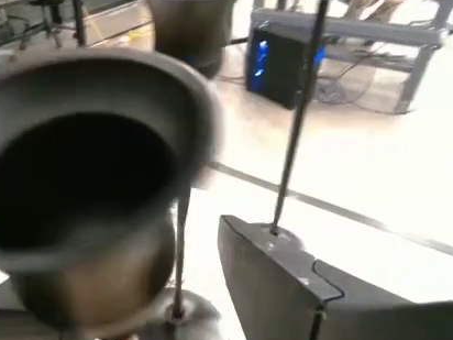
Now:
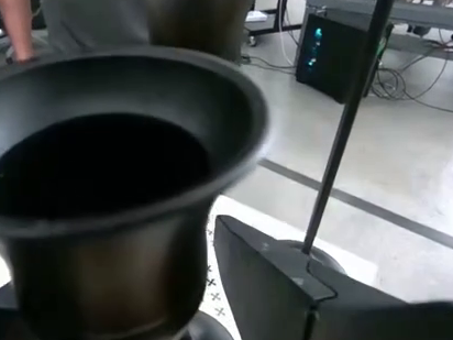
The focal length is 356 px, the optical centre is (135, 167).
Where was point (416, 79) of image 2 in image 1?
[351, 85]
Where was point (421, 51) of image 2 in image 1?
[353, 59]
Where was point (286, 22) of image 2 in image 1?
[234, 36]
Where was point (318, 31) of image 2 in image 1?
[263, 43]
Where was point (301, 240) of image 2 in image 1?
[265, 221]
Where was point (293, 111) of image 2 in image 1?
[246, 119]
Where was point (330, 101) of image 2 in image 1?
[279, 108]
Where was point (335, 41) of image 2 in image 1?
[279, 52]
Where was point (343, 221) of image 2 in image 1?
[299, 218]
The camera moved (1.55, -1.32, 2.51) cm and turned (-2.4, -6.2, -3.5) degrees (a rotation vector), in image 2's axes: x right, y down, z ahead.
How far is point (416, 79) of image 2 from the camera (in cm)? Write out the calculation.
In image 1: (351, 85)
Lens distortion: small
Corrected for the turn = (351, 85) rotated by (2.4, 6.2, 3.5) degrees = (416, 78)
Disparity in y = 78 − 79 = -1 px, too small to triangulate
Estimated depth ≈ 244.0 cm
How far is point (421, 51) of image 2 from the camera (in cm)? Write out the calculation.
In image 1: (353, 59)
Lens distortion: small
Corrected for the turn = (353, 59) rotated by (2.4, 6.2, 3.5) degrees = (421, 49)
Disparity in y = 49 − 51 = -2 px, too small to triangulate
Estimated depth ≈ 237.8 cm
